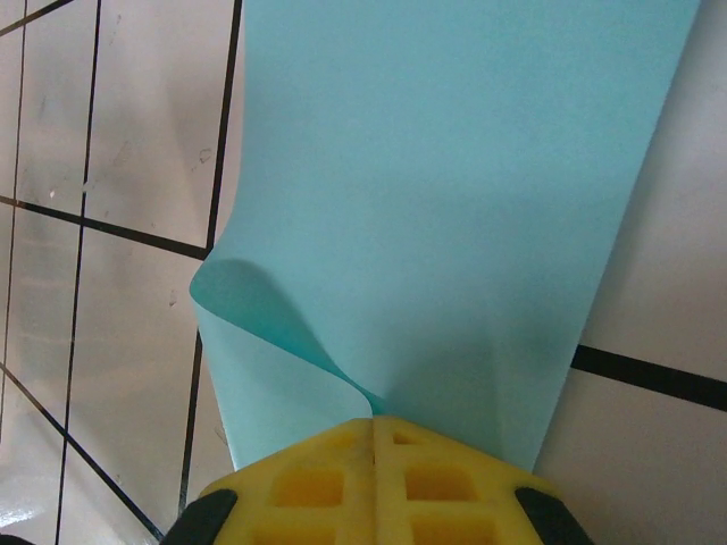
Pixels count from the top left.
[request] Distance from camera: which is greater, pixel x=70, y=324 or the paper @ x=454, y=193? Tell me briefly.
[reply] Out of pixel x=70, y=324 and the paper @ x=454, y=193, the one further from the camera is pixel x=70, y=324.
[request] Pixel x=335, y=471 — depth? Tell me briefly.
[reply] Looking through the camera, pixel x=335, y=471 is about 70mm away.
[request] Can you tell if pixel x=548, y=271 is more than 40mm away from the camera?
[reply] Yes.
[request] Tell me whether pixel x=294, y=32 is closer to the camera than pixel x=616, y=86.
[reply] No.
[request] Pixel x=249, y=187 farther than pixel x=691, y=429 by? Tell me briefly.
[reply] From the camera, pixel x=249, y=187 is more distant than pixel x=691, y=429 by 59mm.
